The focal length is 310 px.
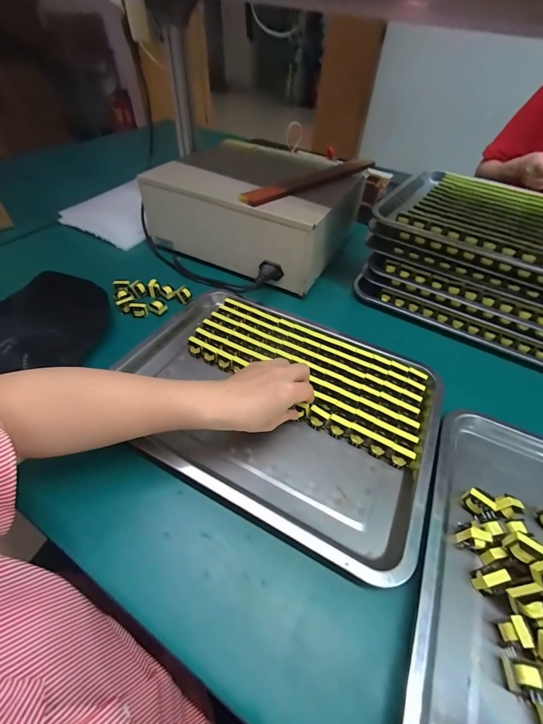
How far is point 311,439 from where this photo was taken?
1.203 ft

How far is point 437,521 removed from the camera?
0.29 meters

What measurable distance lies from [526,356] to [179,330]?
53.4 centimetres

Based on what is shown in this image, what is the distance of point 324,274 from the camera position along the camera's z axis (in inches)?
23.33

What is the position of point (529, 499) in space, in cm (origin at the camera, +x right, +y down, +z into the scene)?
(29.0, 15.4, 34.5)

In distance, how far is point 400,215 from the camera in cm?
47.4

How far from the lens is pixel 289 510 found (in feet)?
1.02

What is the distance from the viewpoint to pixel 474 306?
1.566 feet

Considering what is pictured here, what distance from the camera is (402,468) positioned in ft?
1.14

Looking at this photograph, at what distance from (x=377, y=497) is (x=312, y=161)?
656 millimetres

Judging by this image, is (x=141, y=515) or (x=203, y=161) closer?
(x=141, y=515)

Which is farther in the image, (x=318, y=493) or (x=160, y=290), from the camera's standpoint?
(x=160, y=290)

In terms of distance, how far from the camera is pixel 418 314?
0.52m

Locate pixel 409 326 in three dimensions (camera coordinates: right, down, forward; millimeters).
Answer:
(246, -63, 549)

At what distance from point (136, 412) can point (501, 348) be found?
53.4cm

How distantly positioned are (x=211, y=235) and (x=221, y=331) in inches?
11.51

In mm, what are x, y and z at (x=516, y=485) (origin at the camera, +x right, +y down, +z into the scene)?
(281, 141, 352)

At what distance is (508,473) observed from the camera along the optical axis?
361mm

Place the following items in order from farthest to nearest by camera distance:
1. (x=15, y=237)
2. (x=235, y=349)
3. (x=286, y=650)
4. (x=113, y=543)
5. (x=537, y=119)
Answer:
1. (x=537, y=119)
2. (x=15, y=237)
3. (x=235, y=349)
4. (x=113, y=543)
5. (x=286, y=650)

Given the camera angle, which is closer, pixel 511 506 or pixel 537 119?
pixel 511 506

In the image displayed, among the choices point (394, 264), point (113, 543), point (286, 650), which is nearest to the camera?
point (286, 650)

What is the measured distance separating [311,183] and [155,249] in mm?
322

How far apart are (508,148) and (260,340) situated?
1.10m
